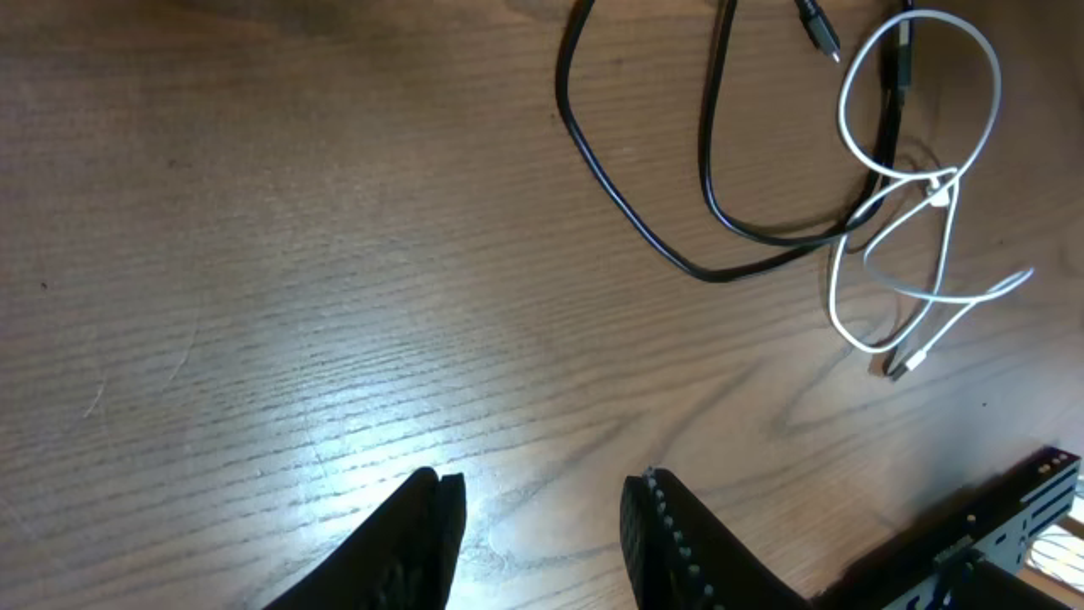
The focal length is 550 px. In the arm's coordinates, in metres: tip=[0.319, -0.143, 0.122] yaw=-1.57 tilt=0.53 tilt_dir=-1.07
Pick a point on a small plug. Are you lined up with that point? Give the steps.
Small plug: at (818, 26)
Spot straight below the gripper: (385, 327)
Error right in the picture ≈ 0.208 m
Error up in the picture ≈ 0.132 m
Picture right, in the arm's axes = (cos(yaw), sin(yaw)) = (cos(-1.57), sin(-1.57)) = (0.001, -1.000)
Picture up, in the arm's axes = (-sin(yaw), cos(yaw)) = (1.000, 0.001)
Move = error right × picture right + error up × picture up = 0.208 × (0.001, -1.000) + 0.132 × (1.000, 0.001) = (0.132, -0.208) m
Goal = tip + move = (0.319, -0.143) + (0.132, -0.208) = (0.451, -0.351) m
Length of the move = √(0.132² + (-0.208)²) = 0.246 m
Lined up (within 0.02 m)? 0.246 ≥ 0.02, so no
